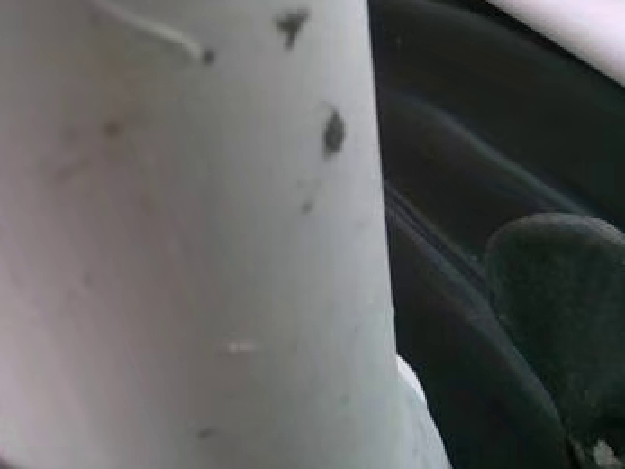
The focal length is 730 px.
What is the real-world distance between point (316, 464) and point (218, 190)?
0.025 m

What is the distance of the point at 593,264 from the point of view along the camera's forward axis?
0.264 ft

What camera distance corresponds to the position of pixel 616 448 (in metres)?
0.070

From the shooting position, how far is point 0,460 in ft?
0.202

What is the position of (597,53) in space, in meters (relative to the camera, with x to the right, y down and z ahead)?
(0.110, -0.071, 0.291)

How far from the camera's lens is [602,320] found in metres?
0.077

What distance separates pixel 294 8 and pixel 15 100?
18 mm

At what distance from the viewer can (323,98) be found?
5.0 cm

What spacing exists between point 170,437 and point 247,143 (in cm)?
2.3

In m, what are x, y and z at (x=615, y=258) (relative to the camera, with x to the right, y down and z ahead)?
(0.031, 0.002, 0.079)

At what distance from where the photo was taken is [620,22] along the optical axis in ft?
0.923

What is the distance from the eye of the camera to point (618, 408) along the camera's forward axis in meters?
0.071

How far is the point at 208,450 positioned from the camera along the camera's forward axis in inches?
2.18

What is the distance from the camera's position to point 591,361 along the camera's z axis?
7.6 centimetres

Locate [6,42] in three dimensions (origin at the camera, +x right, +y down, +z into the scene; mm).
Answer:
(-18, -11, 41)
